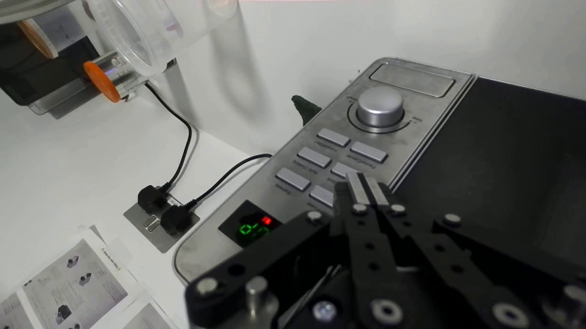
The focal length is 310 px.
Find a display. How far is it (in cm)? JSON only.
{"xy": [247, 225], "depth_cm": 17.7}
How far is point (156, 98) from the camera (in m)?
0.807
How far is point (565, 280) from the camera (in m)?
0.087
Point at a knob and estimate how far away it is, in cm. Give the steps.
Location: (380, 108)
Edge pixels: (356, 107), (403, 107)
Apparent size = 403 - 356 = 47 px
Physical size ~ 3.1 cm
Depth = focal length * physical size / apparent size = 310 * 3.1 / 47 = 20.4 cm
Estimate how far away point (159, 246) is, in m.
0.552
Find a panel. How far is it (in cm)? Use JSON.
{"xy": [410, 73], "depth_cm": 24.9}
